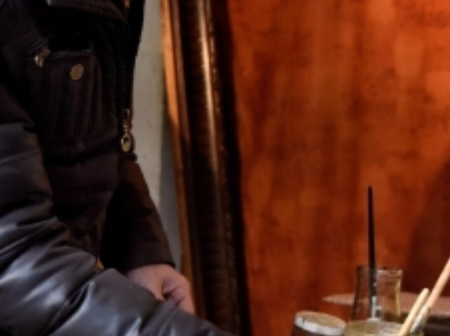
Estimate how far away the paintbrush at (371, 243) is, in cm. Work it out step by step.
Edge pixels: (369, 184), (373, 317)
Real size parallel to the image plane ≈ 18.9 cm
Apparent size = √((373 − 369)² + (317 − 184)²) = 133 px
Focal length ≈ 1010 px
Depth = focal length × real size ÷ apparent size = 1010 × 18.9 ÷ 133 = 143.5 cm
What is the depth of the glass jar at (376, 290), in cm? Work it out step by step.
Edge pixels: (377, 267), (377, 320)
Real size parallel to the image plane ≈ 7.7 cm
Apparent size = 320 − 267 = 53 px
Depth = focal length × real size ÷ apparent size = 1010 × 7.7 ÷ 53 = 146.7 cm
